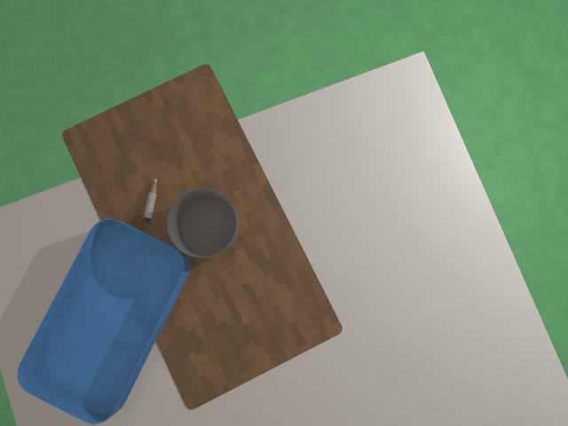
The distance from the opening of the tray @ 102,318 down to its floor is 6 centimetres.
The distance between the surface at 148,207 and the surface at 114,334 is 28 centimetres.
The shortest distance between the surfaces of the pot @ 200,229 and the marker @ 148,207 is 6 centimetres.
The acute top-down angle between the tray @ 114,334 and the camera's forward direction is 25 degrees.
